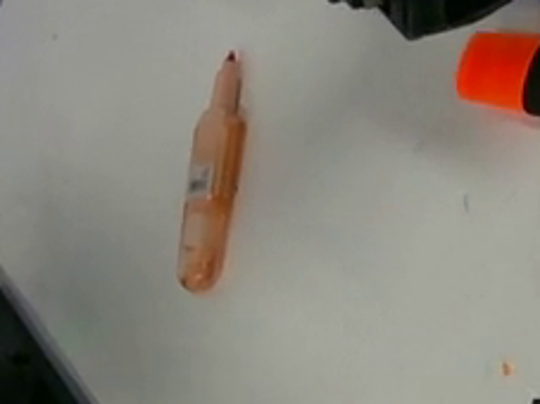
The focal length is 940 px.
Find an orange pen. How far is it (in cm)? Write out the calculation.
Position in the image: (224, 127)
Edge pixels: (196, 291), (232, 54)
Apparent size = √((232 - 196)² + (291 - 54)²) = 240 px
Physical size ≈ 11.5 cm
Depth = focal length · physical size / apparent size = 940 · 11.5 / 240 = 45.0 cm
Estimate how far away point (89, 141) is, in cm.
53.2
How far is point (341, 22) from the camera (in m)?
0.41
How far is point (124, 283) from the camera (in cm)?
47.8
